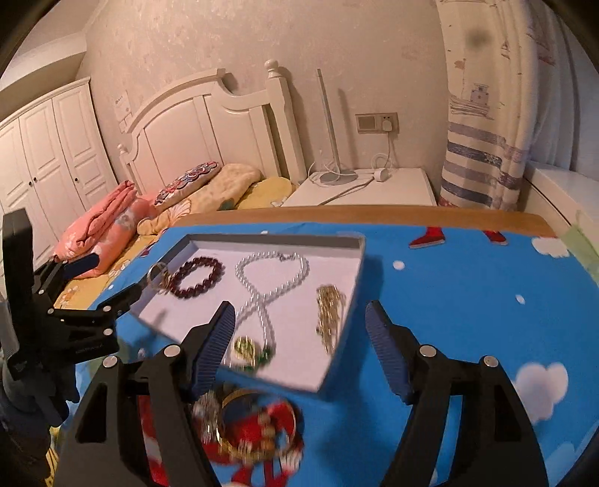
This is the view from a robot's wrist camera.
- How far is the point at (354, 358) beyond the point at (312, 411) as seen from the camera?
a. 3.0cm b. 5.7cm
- a.
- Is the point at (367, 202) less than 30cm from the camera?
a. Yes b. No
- b.
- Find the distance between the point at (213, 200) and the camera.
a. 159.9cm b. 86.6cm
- b.
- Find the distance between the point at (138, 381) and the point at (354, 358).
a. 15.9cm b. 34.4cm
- a.
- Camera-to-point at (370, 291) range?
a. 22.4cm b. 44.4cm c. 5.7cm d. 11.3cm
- a.
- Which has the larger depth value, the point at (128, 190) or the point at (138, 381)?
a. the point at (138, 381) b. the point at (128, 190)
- b.
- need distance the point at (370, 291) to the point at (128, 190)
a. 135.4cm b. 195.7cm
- a.
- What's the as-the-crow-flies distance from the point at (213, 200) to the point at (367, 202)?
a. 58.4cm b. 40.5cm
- a.
